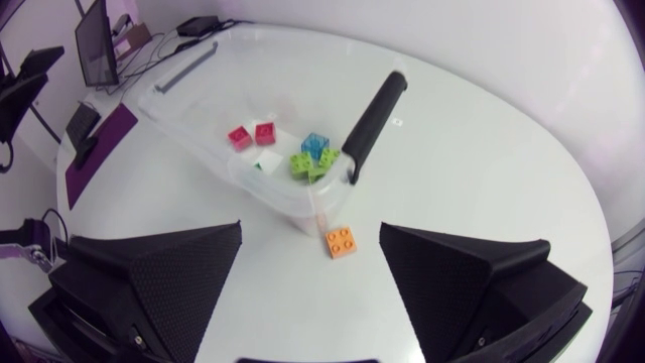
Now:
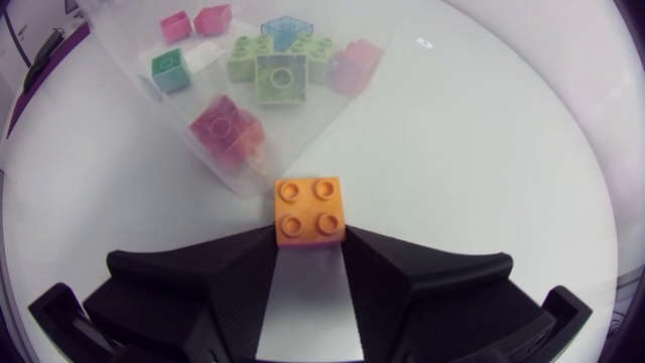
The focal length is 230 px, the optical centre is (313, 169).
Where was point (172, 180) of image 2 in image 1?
[277, 235]
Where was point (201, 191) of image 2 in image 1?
[293, 237]
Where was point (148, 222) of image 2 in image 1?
[268, 255]
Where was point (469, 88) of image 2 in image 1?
[426, 150]
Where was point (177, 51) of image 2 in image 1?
[257, 164]
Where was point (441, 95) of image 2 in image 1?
[406, 163]
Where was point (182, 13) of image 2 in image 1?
[242, 128]
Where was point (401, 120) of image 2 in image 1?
[381, 187]
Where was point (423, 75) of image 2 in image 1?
[395, 152]
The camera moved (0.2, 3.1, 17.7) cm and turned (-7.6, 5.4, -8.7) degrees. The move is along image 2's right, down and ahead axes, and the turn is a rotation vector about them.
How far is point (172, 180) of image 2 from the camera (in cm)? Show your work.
In image 1: (277, 235)
Lens distortion: too large to triangulate
Estimated depth ≈ 12.5 cm
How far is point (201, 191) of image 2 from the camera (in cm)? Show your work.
In image 1: (293, 237)
Lens distortion: too large to triangulate
Estimated depth ≈ 12.4 cm
